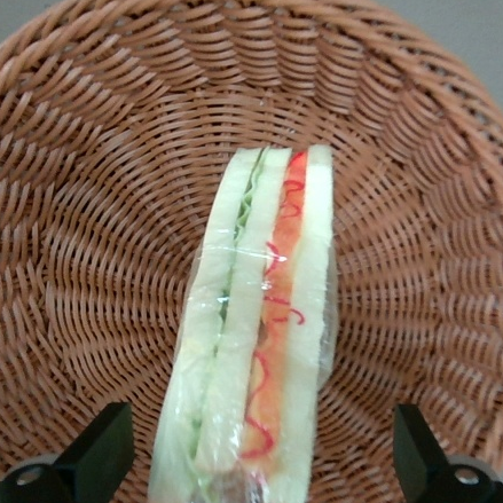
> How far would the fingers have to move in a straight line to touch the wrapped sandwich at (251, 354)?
3.1cm
